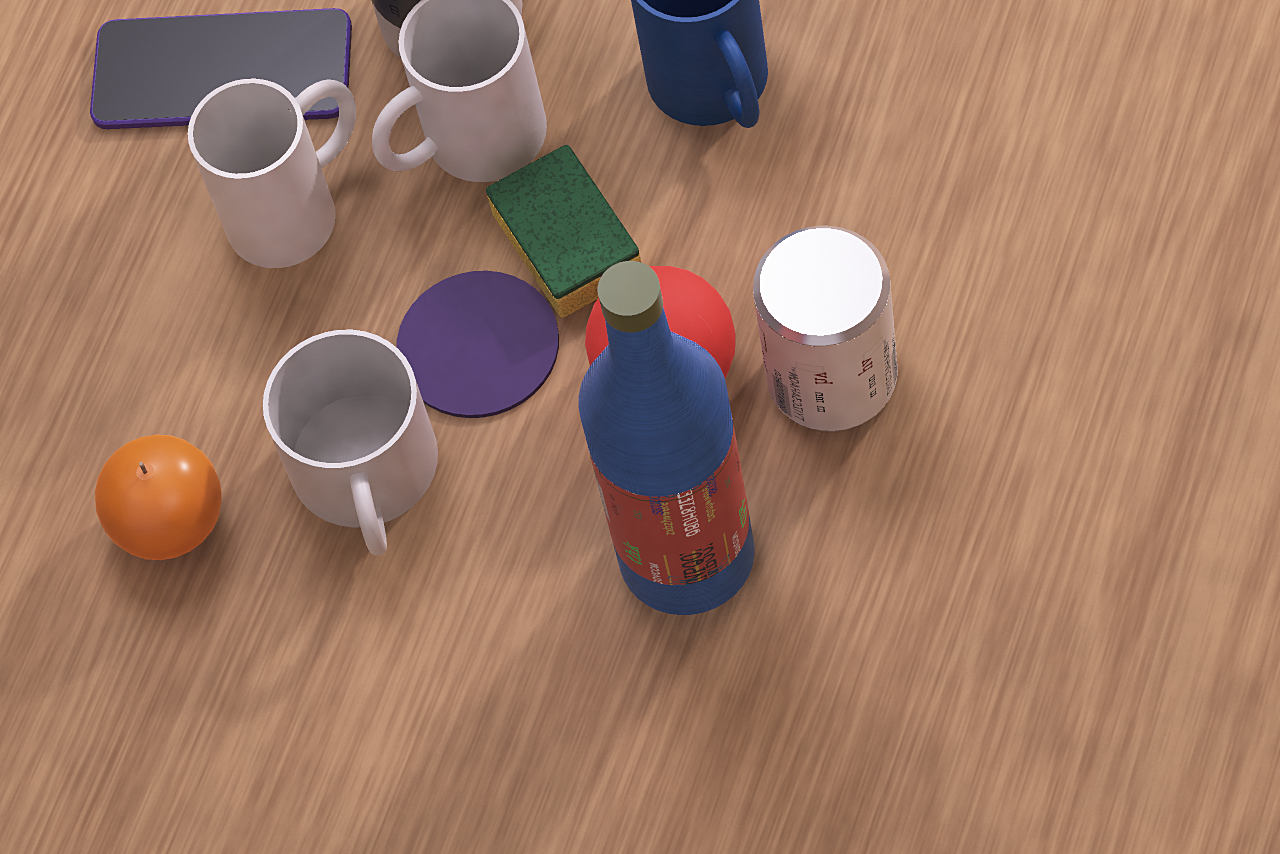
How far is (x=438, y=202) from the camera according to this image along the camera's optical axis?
81.66 inches

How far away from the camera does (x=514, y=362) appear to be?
2016mm

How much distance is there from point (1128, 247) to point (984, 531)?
0.644 feet

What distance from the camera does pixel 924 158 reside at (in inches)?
80.84

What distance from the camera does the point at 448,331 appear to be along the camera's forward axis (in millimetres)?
2029

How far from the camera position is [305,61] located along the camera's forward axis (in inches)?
83.42

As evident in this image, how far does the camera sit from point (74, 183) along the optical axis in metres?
2.106

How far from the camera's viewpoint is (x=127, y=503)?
6.354 ft

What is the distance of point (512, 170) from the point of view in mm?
2073

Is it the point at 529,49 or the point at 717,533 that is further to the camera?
the point at 529,49

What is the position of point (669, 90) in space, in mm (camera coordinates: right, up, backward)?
(17, 196, -2055)

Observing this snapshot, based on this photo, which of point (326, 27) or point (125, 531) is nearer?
point (125, 531)

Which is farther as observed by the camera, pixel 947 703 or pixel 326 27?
pixel 326 27

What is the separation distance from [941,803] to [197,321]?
1.722 feet

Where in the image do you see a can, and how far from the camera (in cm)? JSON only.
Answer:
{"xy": [826, 327], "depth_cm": 188.5}

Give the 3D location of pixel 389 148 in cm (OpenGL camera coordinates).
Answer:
(-14.4, 16.0, -202.7)

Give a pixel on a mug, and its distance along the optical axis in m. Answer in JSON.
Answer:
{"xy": [703, 58], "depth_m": 2.015}

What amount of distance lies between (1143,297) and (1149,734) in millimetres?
265

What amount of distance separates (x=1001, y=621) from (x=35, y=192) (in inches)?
25.10
